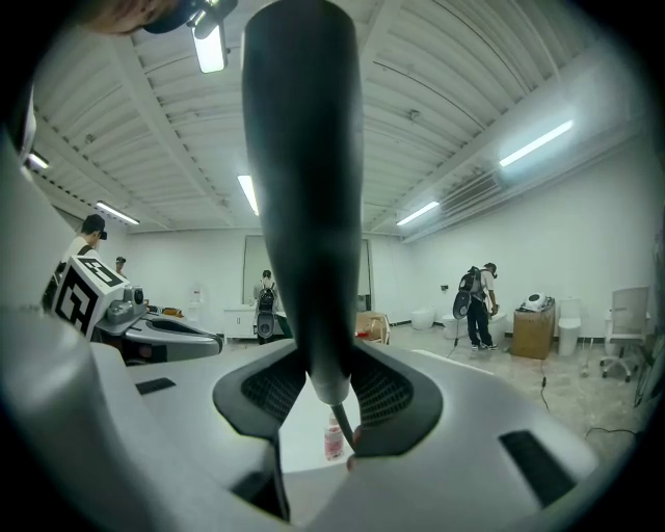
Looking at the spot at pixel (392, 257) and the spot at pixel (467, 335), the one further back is the spot at pixel (392, 257).
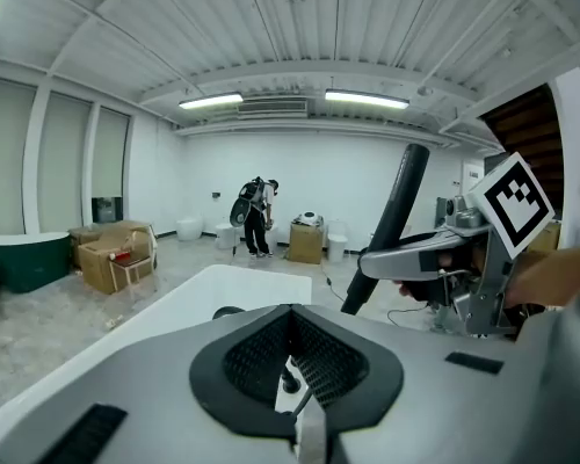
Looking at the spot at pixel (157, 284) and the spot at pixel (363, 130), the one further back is the spot at pixel (363, 130).
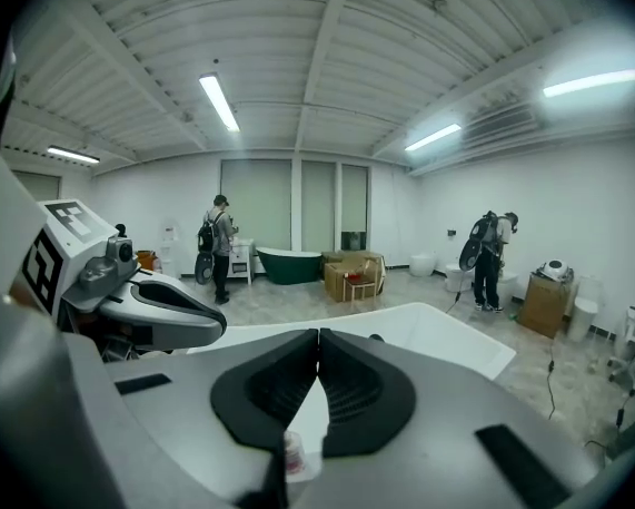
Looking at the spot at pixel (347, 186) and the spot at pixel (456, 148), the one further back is the spot at pixel (347, 186).
